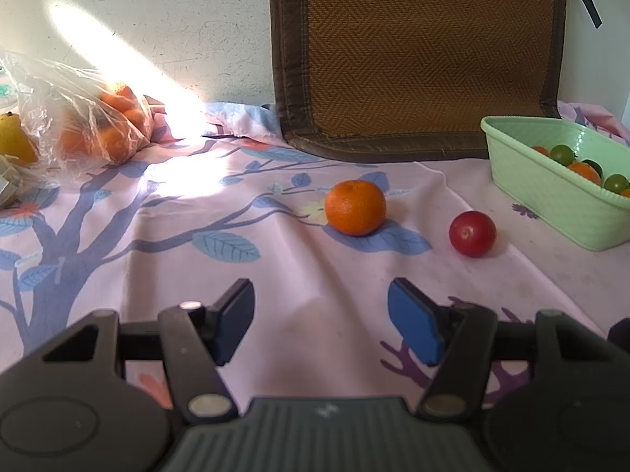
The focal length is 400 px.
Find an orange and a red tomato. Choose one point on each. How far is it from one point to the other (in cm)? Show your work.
Orange: at (354, 204), depth ~ 23.6 cm
Red tomato: at (473, 231), depth ~ 22.5 cm
Gap in the image plane ~ 7.2 cm
Depth gap = 23.6 - 22.5 = 1.1 cm
Straight-line distance = sqrt(gap in the image plane**2 + depth gap**2) = sqrt(7.2**2 + 1.1**2) = 7.3 cm
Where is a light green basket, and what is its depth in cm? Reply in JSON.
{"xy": [594, 216], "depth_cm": 23.2}
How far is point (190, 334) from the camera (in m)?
0.088
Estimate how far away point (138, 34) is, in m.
0.338
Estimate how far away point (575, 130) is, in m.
0.380
